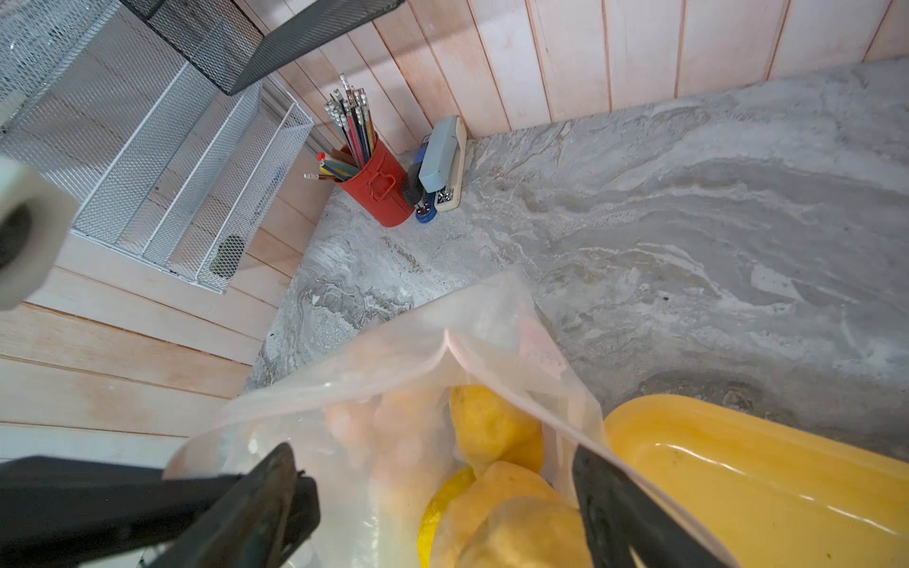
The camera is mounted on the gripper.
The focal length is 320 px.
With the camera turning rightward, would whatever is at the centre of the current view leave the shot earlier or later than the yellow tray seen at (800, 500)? earlier
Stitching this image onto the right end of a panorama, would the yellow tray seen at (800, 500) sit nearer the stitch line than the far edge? no
